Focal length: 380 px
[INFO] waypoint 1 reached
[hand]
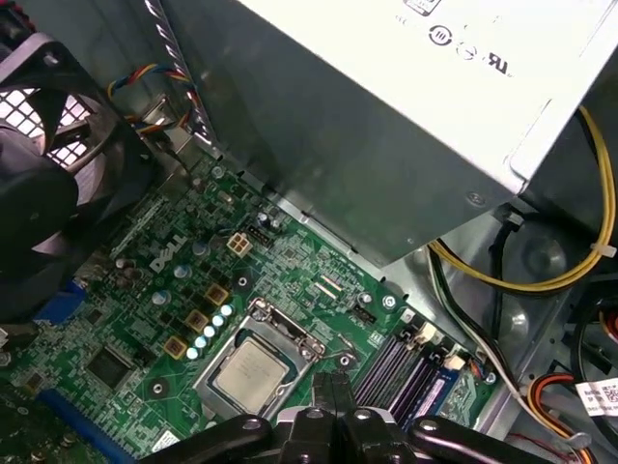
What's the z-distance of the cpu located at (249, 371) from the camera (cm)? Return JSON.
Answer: {"value_cm": 21.1}
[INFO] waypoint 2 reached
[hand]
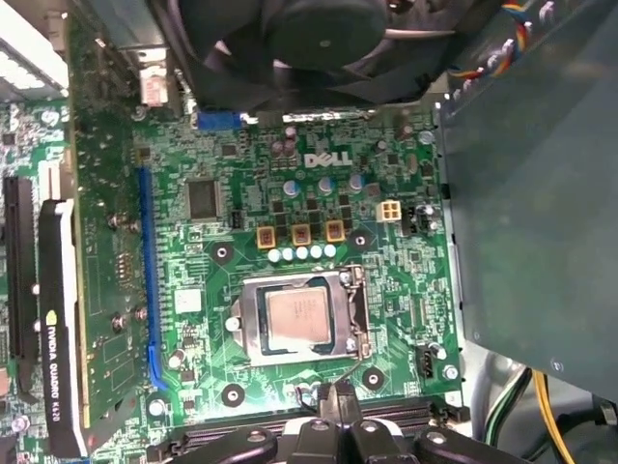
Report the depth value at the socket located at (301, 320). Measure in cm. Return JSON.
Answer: {"value_cm": 19.9}
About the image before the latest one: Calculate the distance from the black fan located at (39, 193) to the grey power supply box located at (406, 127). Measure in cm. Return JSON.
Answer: {"value_cm": 12.2}
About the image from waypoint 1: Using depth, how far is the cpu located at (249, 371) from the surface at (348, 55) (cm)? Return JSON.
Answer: {"value_cm": 17.1}
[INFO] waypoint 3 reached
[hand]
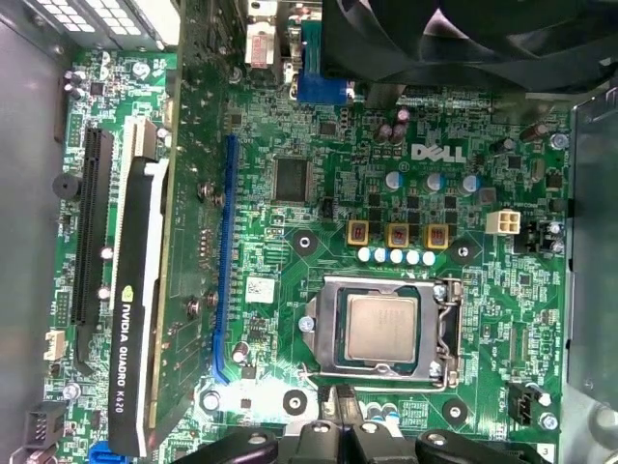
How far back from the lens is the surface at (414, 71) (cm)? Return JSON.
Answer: {"value_cm": 12.9}
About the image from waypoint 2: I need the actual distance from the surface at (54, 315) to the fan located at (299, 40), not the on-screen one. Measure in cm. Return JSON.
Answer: {"value_cm": 12.1}
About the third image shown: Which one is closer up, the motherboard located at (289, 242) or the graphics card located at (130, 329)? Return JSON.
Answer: {"value": "graphics card"}
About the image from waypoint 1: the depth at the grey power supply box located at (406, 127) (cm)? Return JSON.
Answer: {"value_cm": 10.2}
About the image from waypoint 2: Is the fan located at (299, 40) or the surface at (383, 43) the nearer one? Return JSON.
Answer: {"value": "fan located at (299, 40)"}
